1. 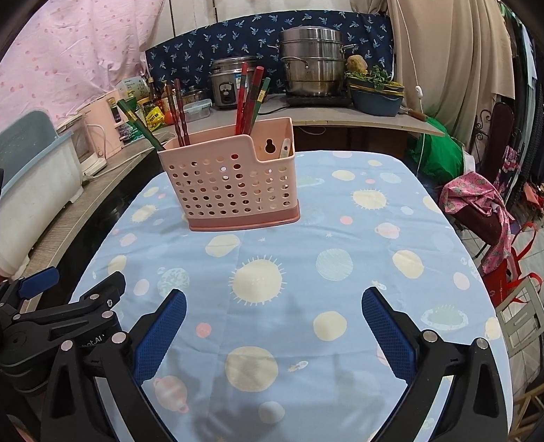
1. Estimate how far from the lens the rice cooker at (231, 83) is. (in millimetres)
817 mm
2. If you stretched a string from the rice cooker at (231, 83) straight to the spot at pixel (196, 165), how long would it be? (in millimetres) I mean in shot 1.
774 mm
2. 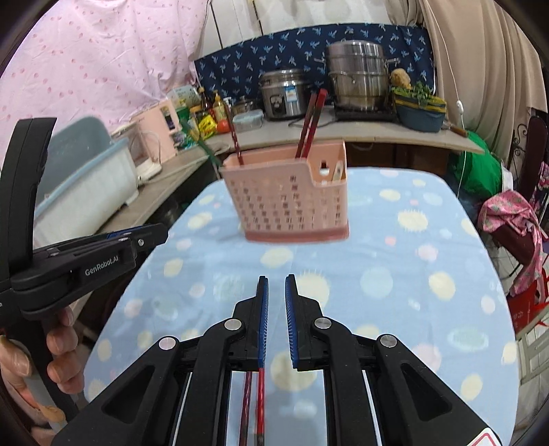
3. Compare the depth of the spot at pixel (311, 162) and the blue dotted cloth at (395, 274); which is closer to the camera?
the blue dotted cloth at (395, 274)
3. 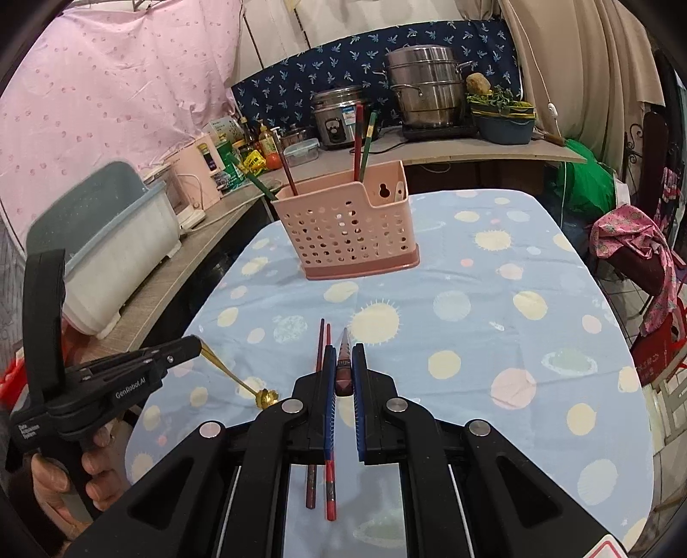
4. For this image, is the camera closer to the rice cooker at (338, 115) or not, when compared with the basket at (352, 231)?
nope
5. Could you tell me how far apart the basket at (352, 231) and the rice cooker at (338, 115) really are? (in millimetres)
790 mm
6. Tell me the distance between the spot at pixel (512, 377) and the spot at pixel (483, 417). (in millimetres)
52 mm
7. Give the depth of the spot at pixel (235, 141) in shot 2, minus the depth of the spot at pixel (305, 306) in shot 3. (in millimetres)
-61 mm
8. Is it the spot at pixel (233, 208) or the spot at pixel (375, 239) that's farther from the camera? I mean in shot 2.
the spot at pixel (233, 208)
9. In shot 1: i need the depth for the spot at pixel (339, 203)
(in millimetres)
352 mm
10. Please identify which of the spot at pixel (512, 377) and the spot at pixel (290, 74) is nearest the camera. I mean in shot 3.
the spot at pixel (512, 377)
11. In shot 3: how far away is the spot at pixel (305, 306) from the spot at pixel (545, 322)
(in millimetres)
326 mm
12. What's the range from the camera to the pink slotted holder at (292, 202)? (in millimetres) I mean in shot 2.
310 mm
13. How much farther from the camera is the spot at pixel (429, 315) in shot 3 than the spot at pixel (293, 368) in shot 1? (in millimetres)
136 mm
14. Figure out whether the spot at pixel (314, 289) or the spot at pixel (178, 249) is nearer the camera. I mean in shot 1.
the spot at pixel (314, 289)
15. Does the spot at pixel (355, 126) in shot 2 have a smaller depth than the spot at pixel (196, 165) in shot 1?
nope
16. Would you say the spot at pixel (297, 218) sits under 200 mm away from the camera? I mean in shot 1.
nope
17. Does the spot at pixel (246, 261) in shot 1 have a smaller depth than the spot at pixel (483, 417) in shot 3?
nope
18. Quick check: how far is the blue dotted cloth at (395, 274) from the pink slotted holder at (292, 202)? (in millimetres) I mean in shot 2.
184 mm
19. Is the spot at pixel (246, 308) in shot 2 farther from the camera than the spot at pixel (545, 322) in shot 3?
nope
